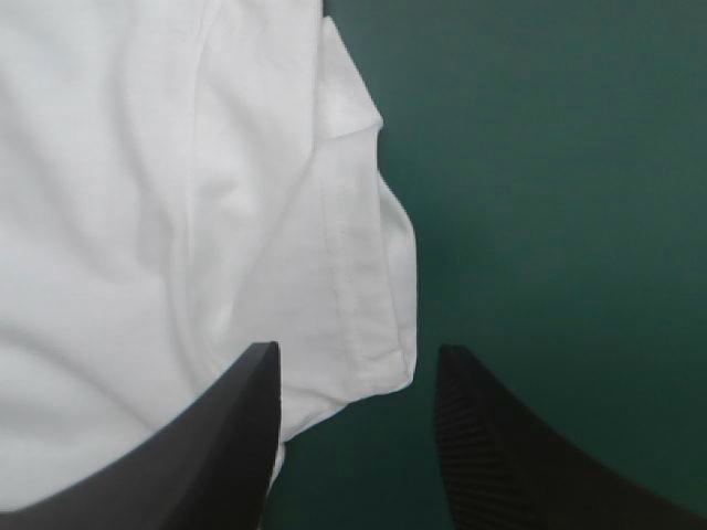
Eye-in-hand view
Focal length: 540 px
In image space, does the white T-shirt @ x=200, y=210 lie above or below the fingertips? above
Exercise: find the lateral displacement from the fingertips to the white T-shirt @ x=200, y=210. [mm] 66 mm left
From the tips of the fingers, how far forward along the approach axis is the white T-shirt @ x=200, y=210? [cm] 11.7 cm
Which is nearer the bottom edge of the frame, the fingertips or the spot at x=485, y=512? the spot at x=485, y=512
